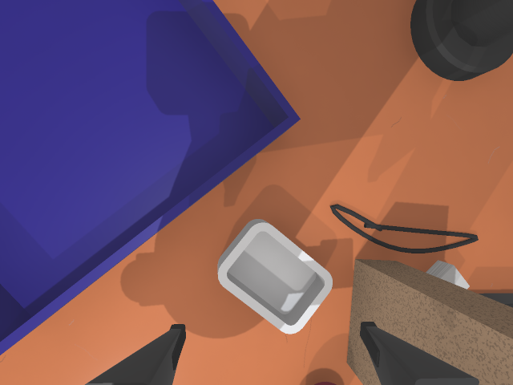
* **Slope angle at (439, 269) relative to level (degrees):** 90
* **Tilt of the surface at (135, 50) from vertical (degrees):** 90
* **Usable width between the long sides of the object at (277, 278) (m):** 0.042
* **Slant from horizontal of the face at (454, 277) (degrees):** 0
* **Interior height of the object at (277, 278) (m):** 0.017
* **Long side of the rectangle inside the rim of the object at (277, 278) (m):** 0.063
